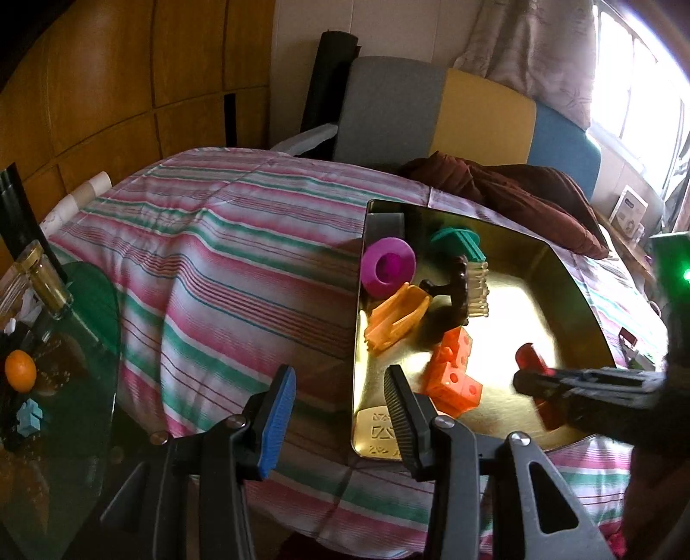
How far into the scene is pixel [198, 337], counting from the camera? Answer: That's 212 mm.
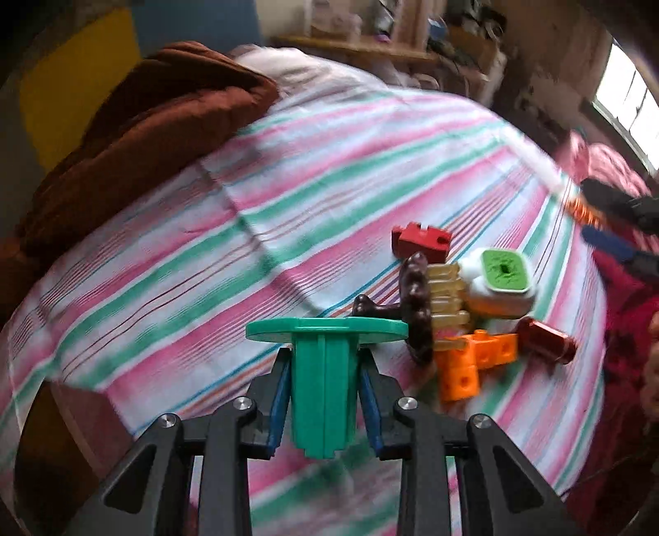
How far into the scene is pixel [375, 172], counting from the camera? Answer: That's 235 mm.
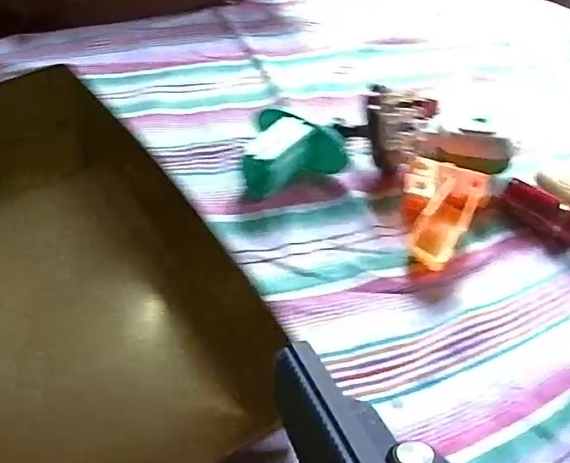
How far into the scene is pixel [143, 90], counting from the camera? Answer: That's 398 mm.
